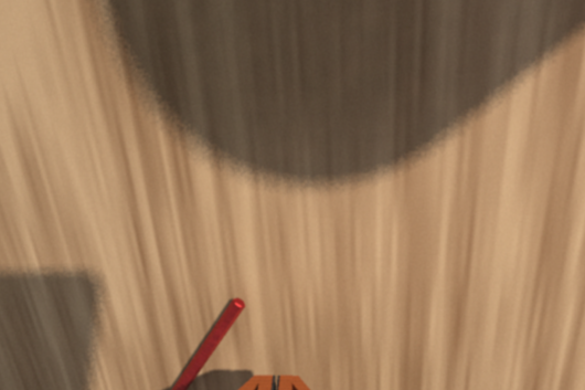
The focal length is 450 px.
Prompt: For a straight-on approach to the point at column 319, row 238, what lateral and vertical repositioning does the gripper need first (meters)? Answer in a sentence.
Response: Slide 0.011 meters right and 0.031 meters up.

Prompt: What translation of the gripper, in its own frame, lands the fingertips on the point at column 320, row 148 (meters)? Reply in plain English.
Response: To get to the point at column 320, row 148: 0.011 meters right, 0.054 meters up and 0.023 meters forward.

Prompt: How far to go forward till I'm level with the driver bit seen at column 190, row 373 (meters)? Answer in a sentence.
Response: That'd be 0.015 meters.

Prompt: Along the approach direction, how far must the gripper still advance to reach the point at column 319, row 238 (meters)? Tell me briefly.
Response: Roughly 0.020 meters.

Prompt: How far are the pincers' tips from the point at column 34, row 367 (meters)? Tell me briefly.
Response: Looks like 0.088 meters.

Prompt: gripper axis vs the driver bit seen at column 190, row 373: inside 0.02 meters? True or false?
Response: False.

